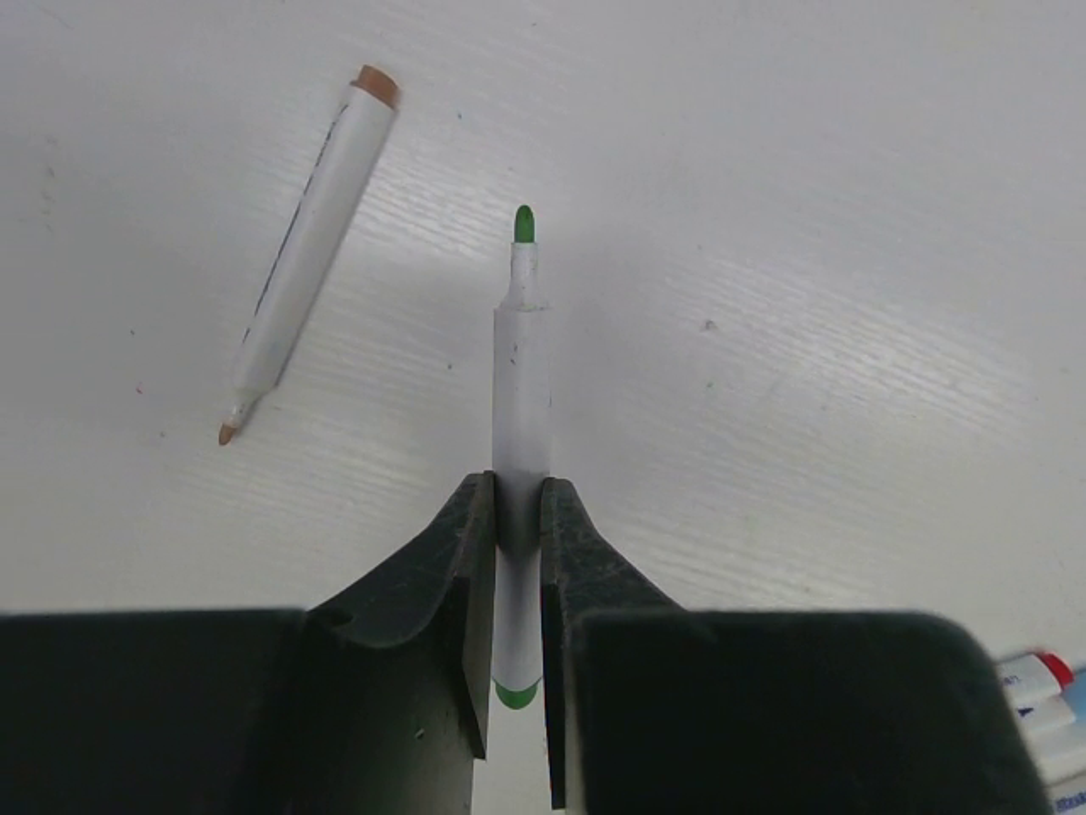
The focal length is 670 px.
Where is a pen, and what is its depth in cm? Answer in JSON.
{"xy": [352, 143], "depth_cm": 17.7}
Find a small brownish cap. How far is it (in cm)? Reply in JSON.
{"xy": [370, 80], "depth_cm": 17.4}
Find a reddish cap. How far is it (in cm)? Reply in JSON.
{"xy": [1054, 663], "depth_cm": 21.9}
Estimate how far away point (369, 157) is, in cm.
18.1
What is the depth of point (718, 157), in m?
0.186
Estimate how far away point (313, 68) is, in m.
0.177
